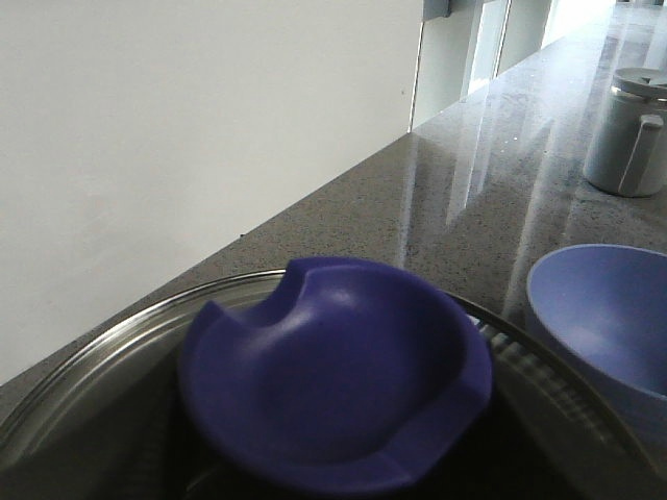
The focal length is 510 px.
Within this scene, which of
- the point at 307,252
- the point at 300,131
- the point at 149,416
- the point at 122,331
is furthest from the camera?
the point at 300,131

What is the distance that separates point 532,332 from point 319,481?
28.9cm

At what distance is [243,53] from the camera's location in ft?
1.391

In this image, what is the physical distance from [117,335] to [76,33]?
221 mm

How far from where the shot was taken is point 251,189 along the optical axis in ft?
1.598

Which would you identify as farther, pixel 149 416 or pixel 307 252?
pixel 307 252

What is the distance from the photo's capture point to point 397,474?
7.8cm

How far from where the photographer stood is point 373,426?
0.095 meters

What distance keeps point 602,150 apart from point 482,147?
159 mm

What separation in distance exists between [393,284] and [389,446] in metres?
0.041

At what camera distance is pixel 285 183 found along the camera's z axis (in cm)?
53.0

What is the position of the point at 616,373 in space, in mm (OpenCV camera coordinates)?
(195, 99, 357)

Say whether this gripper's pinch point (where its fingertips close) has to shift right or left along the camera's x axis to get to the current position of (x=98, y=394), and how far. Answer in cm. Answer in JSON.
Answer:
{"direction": "left", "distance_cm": 3.7}

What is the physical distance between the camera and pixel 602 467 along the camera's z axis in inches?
2.84

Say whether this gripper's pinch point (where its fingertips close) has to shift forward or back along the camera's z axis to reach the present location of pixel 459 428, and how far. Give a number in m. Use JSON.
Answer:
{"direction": "back", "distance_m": 0.030}

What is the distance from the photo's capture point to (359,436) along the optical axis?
0.306 feet

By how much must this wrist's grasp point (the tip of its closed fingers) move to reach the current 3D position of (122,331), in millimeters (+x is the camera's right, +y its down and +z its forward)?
(-69, 1, 53)

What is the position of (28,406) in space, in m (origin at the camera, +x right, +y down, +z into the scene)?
(-0.086, 0.050, 0.146)

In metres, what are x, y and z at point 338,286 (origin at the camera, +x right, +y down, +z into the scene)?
(0.001, 0.013, 0.117)

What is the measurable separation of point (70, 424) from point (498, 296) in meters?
0.401

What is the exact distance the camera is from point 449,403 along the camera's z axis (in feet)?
0.297

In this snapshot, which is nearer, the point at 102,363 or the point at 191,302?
the point at 102,363

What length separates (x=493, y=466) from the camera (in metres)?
0.104

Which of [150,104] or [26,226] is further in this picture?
[150,104]

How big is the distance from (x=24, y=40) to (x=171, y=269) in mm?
204

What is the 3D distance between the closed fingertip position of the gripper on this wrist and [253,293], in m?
0.080

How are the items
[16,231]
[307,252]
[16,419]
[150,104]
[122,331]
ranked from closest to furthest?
[16,419], [122,331], [16,231], [150,104], [307,252]
